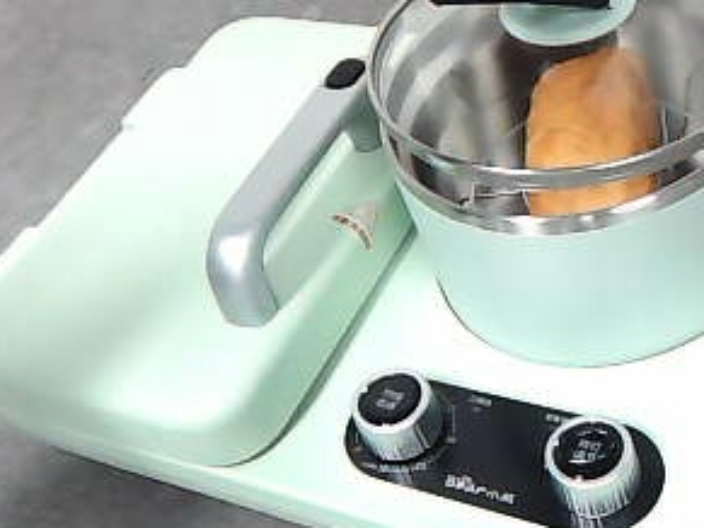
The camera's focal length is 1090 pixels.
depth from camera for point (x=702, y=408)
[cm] 40.0 cm.
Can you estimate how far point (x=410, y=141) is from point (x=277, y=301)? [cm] 9.8 cm.
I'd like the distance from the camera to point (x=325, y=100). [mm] 488 mm.
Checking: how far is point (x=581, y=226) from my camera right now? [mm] 375 mm.
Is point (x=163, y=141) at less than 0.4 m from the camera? Nope.
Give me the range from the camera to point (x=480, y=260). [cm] 41.0 cm.
